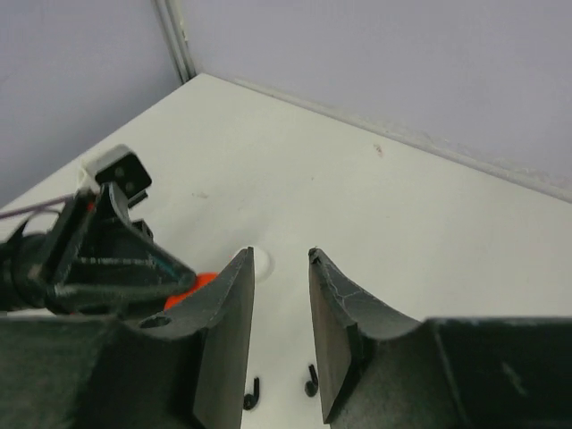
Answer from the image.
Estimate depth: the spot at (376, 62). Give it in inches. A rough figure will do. 20 inches
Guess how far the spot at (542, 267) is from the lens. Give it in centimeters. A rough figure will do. 42 centimeters
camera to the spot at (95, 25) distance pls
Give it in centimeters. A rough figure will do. 61 centimeters
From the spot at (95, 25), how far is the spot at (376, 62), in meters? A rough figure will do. 0.49 meters
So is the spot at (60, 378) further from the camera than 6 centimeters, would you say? no
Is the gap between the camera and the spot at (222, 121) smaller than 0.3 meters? no
